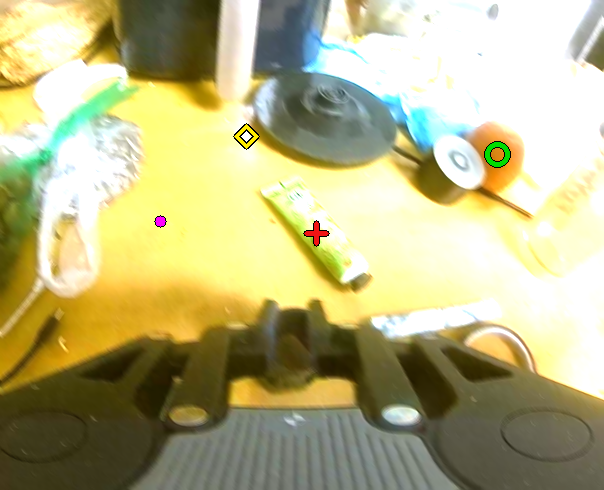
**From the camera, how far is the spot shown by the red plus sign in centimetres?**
23.5

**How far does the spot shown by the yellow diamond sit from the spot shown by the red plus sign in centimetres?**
12.0

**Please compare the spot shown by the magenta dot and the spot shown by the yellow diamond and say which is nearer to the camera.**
spot shown by the magenta dot

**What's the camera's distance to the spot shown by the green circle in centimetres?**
29.4

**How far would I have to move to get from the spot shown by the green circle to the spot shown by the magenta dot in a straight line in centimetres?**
29.4

